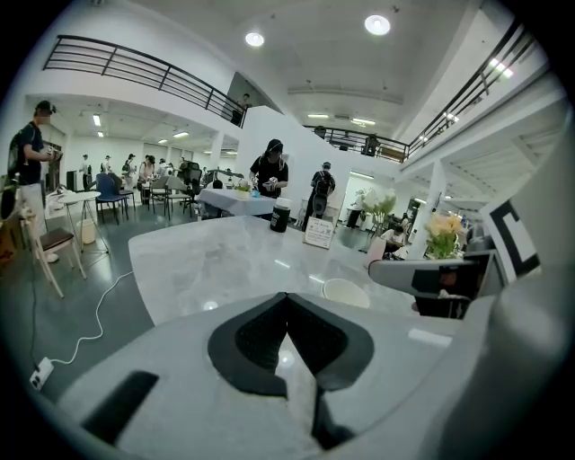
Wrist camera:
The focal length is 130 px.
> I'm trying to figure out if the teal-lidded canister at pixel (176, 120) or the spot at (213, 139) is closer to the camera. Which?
The camera can't see the teal-lidded canister from here.
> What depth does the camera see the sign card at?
around 57.8 cm
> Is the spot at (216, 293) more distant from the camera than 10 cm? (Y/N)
Y
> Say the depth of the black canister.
around 62.3 cm
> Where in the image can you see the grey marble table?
(207, 260)
